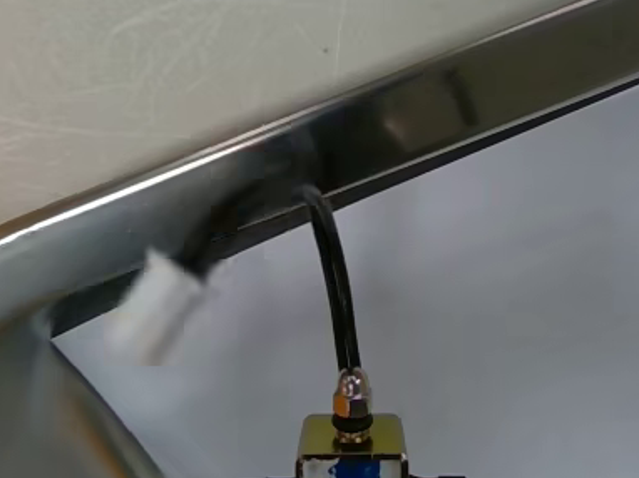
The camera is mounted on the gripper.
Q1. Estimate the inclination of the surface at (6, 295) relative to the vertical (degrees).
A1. 67 deg

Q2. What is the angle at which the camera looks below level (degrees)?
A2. 70 deg

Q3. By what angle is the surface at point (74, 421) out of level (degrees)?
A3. 60 deg

